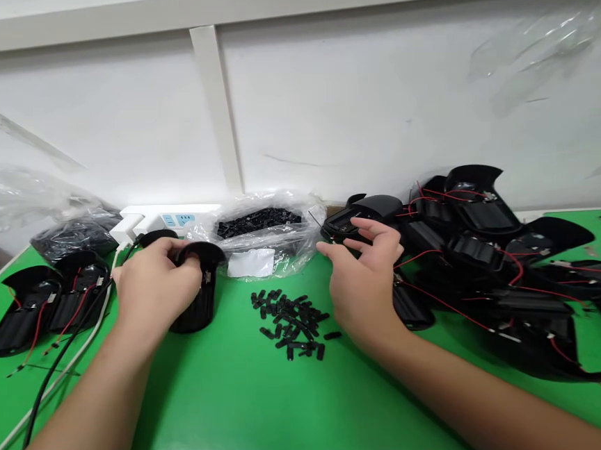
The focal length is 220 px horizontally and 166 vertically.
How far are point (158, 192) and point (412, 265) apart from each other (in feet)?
1.352

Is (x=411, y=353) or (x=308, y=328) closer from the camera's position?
(x=411, y=353)

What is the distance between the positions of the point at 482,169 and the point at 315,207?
247 mm

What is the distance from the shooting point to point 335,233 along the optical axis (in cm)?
32.5

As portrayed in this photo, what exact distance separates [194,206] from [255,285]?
0.685 ft

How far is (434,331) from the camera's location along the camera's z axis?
0.283 m

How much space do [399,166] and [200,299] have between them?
1.310ft

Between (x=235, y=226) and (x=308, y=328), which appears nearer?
(x=308, y=328)

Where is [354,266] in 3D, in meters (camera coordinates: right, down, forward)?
(0.045, 0.048, 0.205)

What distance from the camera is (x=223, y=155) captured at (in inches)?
11.86

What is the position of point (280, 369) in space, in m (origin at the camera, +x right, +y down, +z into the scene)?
(-0.020, 0.202, 0.221)

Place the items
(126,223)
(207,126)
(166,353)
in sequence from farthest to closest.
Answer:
1. (126,223)
2. (207,126)
3. (166,353)

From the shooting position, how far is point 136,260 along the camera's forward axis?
0.593 ft

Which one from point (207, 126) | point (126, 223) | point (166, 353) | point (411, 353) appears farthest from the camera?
point (126, 223)

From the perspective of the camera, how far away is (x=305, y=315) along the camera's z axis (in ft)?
0.898

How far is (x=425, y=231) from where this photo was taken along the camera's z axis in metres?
0.342

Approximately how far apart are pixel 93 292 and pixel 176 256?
0.557 ft

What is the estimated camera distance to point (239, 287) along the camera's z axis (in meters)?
0.293

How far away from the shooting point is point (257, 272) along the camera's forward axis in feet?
1.022

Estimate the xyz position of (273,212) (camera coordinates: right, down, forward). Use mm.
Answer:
(-50, -30, 400)

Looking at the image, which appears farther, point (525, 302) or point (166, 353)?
point (525, 302)

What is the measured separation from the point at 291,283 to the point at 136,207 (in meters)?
0.325

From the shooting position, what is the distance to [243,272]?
30.9 cm
